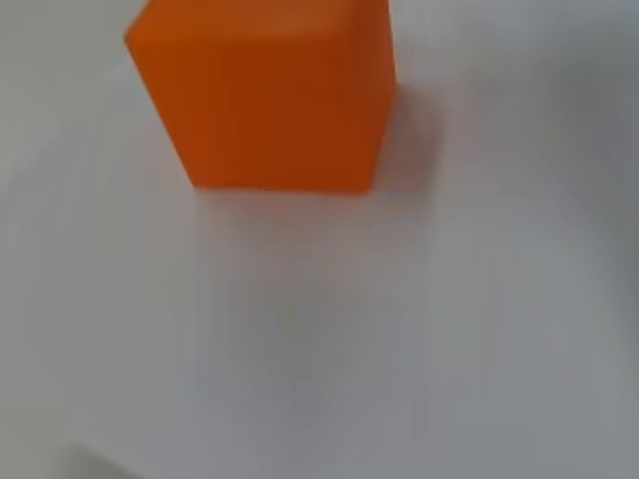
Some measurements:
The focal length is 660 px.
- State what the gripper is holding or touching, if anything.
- No gripper fingers are visible, and nothing is seen being held.
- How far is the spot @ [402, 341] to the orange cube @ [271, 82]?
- Roughly 0.065 metres
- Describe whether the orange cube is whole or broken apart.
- The part of the orange cube in view looks whole.
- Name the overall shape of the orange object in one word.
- Cube
